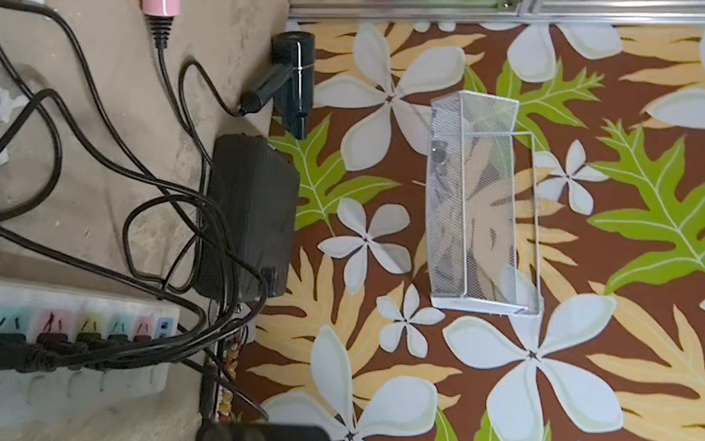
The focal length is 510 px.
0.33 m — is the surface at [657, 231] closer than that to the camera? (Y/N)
N
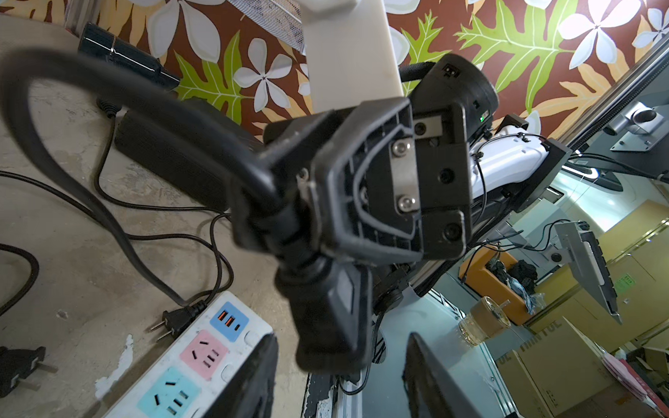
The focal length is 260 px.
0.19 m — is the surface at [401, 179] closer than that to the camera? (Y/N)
Y
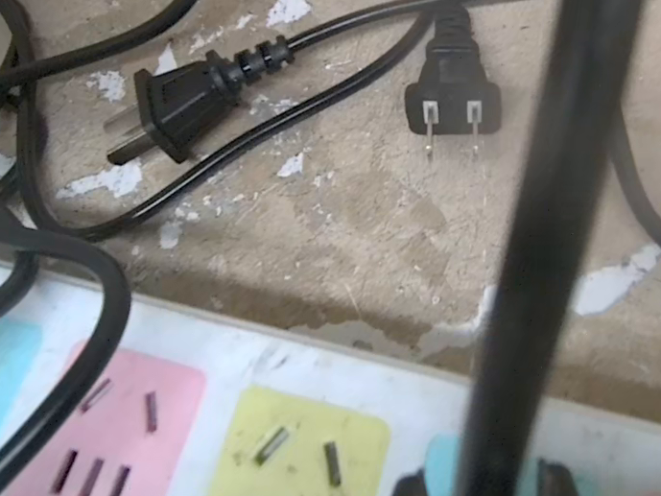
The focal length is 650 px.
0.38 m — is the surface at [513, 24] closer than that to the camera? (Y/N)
Y
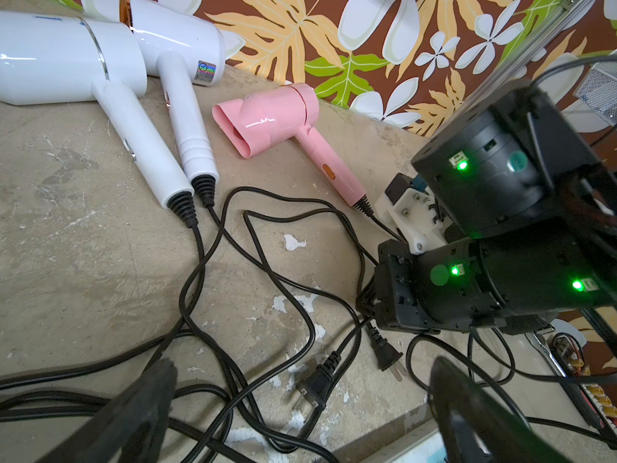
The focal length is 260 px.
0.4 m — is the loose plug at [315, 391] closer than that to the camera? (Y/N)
Y
